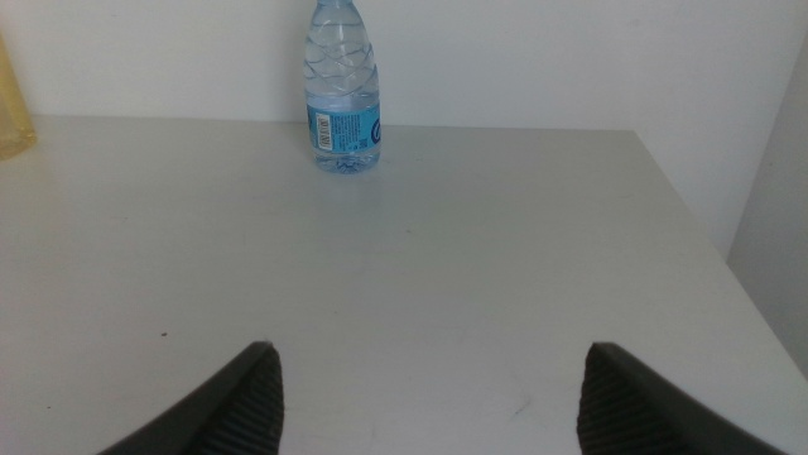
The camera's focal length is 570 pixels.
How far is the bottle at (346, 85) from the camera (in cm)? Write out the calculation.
Actual span: about 6.5 cm
Edge pixels: (305, 88), (378, 84)
Span in pixels = sqrt((378 - 305)^2 + (88 - 84)^2) = 73 px
Distance from the camera = focal length * actual span / span in pixels = 570 * 6.5 / 73 = 50.8 cm
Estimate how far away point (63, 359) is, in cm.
32.8
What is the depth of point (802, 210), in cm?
56.2
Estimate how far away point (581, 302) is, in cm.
37.3
